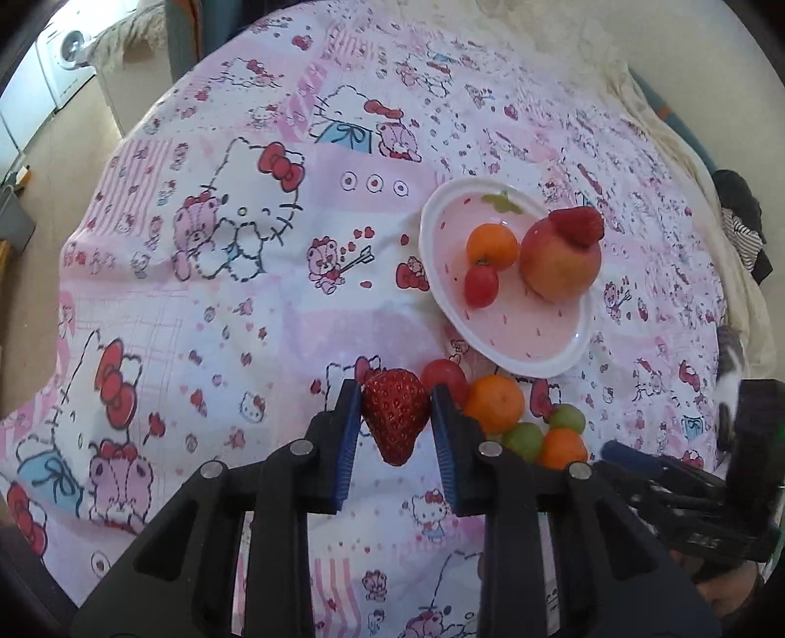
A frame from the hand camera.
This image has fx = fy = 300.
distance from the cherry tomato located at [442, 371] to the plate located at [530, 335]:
0.11 meters
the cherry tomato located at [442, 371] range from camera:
0.19 meters
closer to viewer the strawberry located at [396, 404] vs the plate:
the strawberry
